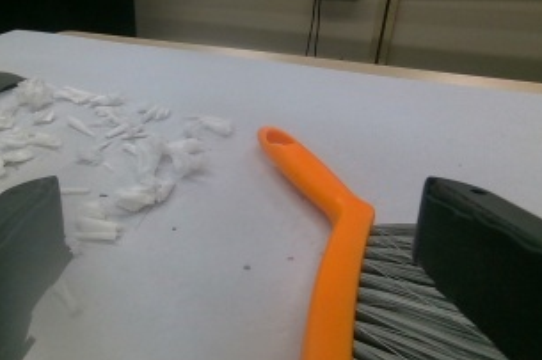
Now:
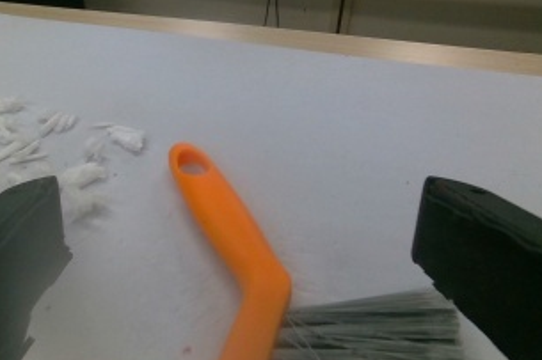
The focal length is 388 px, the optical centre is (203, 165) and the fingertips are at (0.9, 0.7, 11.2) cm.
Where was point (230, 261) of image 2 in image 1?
[320, 202]
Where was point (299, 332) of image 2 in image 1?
[386, 239]
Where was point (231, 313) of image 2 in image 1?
[324, 237]
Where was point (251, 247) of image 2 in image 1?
[339, 190]
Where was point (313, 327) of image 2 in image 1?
[397, 236]
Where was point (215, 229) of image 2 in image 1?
[306, 181]
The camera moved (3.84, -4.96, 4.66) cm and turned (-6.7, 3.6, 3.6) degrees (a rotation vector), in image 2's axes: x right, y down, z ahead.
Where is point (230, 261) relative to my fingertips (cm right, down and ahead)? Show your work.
In image 1: (320, 202)
Lens distortion: small
Corrected for the turn = (320, 202) rotated by (6.7, -3.6, -3.6) degrees = (294, 150)
Parallax in y = 150 - 261 = -111 px
Pixels from centre = 150 - 165 = -15 px
Depth = (focal length * move down - pixels from centre * move ahead) / parallax = (388 * (-4.96) - (-15) * 4.66) / (-111) = (-1924.48 - (-69.9)) / (-111) = -1854.58 / (-111) = 16.7 cm
Right of the camera = (x - centre x) * depth / focal length = (230 - 203) * 16.7 / 388 = 1.2 cm
Down from the camera = (y - centre y) * depth / focal length = (261 - 165) * 16.7 / 388 = 4.1 cm
Offset = (right, down, depth) - fingertips = (1.2, 4.1, 16.7) - (0.9, 0.7, 11.2) = (0.3, 3.4, 5.5) cm
If I closed now, would that point be between the fingertips? no
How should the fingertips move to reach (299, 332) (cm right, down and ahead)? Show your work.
In image 1: (386, 239)
Lens distortion: small
Corrected for the turn = (386, 239) rotated by (6.7, -3.6, -3.6) degrees = (357, 181)
Parallax in y = 181 - 332 = -151 px
Pixels from centre = 181 - 165 = 16 px
Depth = (focal length * move down - pixels from centre * move ahead) / parallax = (388 * (-4.96) - 16 * 4.66) / (-151) = (-1924.48 - 74.56) / (-151) = -1999.04 / (-151) = 13.2 cm
Right of the camera = (x - centre x) * depth / focal length = (299 - 203) * 13.2 / 388 = 3.3 cm
Down from the camera = (y - centre y) * depth / focal length = (332 - 165) * 13.2 / 388 = 5.7 cm
Offset = (right, down, depth) - fingertips = (3.3, 5.7, 13.2) - (0.9, 0.7, 11.2) = (2.4, 5.0, 2.0) cm
If I closed now, would that point be between the fingertips? no
